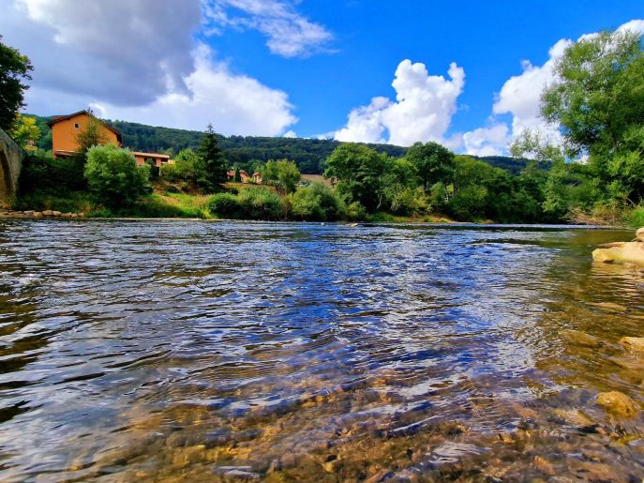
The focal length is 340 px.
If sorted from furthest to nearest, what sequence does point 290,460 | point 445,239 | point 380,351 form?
point 445,239 → point 380,351 → point 290,460

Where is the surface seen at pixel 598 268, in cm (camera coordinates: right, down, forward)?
(790, 78, 927)

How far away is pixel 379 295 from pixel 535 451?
13.5ft

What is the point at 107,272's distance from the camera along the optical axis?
7436mm

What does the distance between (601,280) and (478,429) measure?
7500 mm

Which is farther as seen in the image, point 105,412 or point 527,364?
point 527,364

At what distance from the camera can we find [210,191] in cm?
5716

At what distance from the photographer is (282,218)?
46409 mm

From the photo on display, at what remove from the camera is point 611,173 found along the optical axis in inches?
829

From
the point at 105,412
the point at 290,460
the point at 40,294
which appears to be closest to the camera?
the point at 290,460

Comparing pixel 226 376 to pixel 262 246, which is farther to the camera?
pixel 262 246

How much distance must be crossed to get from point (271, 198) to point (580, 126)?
3292 cm

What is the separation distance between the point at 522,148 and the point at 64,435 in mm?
32095

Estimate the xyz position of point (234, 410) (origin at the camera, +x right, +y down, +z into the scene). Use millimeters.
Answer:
(-643, 1262, 2573)

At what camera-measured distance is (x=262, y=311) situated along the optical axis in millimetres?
5052

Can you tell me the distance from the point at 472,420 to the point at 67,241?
48.6ft

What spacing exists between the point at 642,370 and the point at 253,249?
37.2 ft

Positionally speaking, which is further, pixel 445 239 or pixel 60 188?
pixel 60 188

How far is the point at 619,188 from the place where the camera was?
68.1 feet

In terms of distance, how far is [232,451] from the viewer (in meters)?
2.14

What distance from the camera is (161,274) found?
7535 mm

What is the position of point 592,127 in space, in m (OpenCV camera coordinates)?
(19.36, -8.14, 23.32)

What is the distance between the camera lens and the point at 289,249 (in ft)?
44.2
